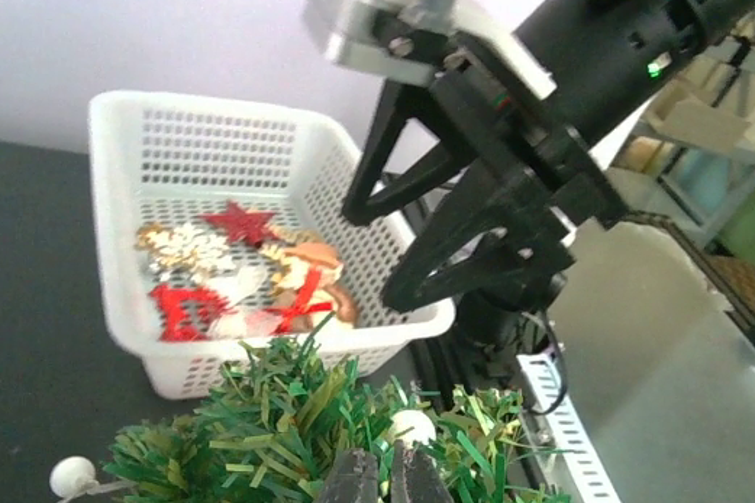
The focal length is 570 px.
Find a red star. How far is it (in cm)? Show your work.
Pixel: (242, 225)
Opposite edges: (205, 214), (271, 232)
Size in pixels = √((271 − 205)² + (232 − 214)²) = 68 px
True size ≈ 7.2 cm
Distance = focal length × true size / size in pixels = 570 × 7.2 / 68 = 60.4 cm
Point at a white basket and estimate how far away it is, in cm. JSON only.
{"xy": [171, 155], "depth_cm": 61.0}
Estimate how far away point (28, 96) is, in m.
0.650
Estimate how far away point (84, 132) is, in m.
0.691
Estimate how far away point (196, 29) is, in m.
0.641
